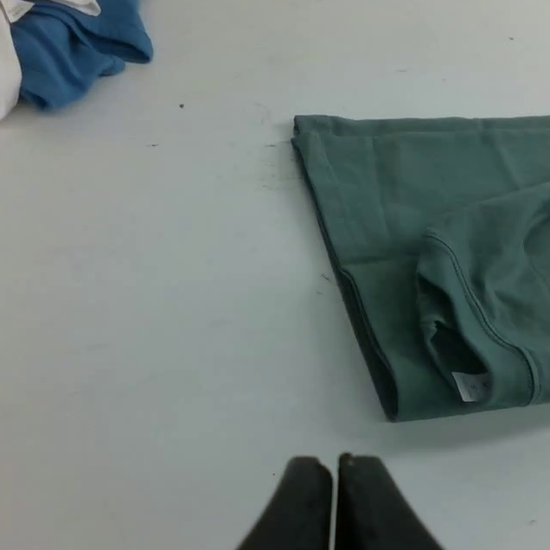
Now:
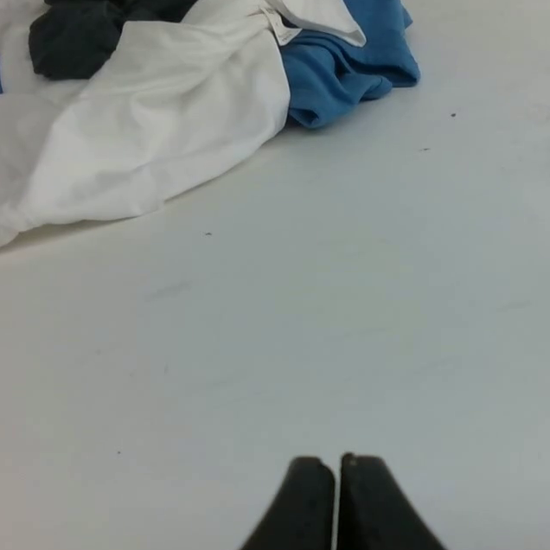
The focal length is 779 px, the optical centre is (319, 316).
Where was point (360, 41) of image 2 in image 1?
[94, 11]
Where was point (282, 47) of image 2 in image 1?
[13, 24]
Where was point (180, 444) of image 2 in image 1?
out of view
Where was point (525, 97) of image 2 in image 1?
[246, 91]
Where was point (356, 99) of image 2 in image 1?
[89, 83]
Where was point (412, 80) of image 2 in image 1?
[145, 58]
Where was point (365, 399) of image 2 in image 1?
[84, 415]
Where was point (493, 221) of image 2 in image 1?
[204, 235]
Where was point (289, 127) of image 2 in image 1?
[22, 105]
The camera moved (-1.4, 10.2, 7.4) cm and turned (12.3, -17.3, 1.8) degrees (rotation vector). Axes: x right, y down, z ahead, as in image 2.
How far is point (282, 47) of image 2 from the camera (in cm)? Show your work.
Match in image 1: (13, 24)
Lens distortion: small
Without the rotation = (13, 24) rotated by (-12.3, 17.3, -1.8) degrees = (266, 222)
Disparity in y = 222 - 47 = 175 px
Pixels from centre = 222 - 316 = -94 px
Depth = (focal length × move down - pixels from centre × move ahead) / disparity = (779 × 10.2 - (-94) × 7.4) / 175 = (7945.8 - (-695.6)) / 175 = 8641.4 / 175 = 49.4 cm
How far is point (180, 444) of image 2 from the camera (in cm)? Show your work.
Match in image 1: out of view, so can't triangulate
Depth ≈ 30.2 cm
